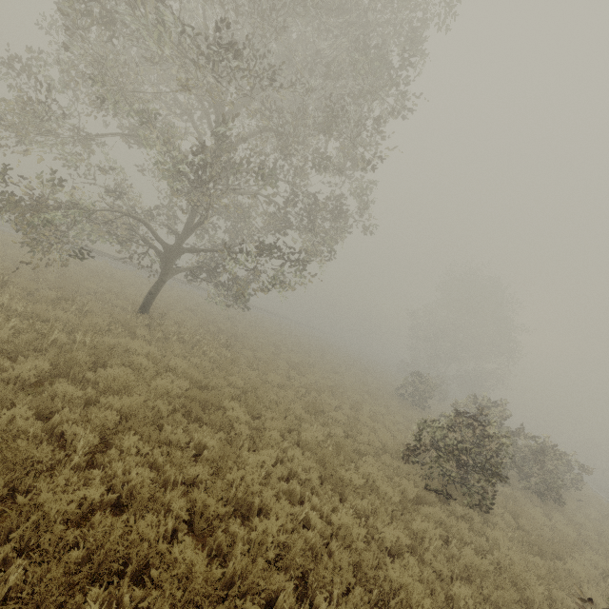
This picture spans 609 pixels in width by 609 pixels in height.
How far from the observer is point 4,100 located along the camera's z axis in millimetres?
9859

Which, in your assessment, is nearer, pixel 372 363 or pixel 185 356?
pixel 185 356

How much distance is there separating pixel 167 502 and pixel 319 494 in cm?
331

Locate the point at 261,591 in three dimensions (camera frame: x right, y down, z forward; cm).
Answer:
(-55, 362, 384)

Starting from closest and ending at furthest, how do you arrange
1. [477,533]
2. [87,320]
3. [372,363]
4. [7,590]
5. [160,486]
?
[7,590] < [160,486] < [477,533] < [87,320] < [372,363]

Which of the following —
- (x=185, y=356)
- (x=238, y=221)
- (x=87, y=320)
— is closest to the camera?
(x=87, y=320)

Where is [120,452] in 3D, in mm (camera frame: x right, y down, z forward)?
(-3300, 2652, 5457)

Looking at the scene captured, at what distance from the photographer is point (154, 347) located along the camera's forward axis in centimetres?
1114

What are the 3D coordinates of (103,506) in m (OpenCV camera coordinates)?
(-2.87, 2.89, 4.35)

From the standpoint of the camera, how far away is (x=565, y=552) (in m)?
9.45

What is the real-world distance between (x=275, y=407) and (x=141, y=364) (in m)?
4.30

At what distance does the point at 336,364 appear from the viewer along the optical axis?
26.2 m

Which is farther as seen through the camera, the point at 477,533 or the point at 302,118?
the point at 302,118

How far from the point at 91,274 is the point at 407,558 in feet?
64.1

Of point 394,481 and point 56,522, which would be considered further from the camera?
point 394,481

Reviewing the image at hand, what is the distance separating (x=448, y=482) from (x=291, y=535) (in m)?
6.60

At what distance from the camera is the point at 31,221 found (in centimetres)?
936

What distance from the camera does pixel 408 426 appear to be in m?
15.9

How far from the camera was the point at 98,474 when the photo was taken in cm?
466

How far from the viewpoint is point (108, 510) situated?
4.11 meters

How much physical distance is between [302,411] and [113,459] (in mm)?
6304

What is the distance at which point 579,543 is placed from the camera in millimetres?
10328
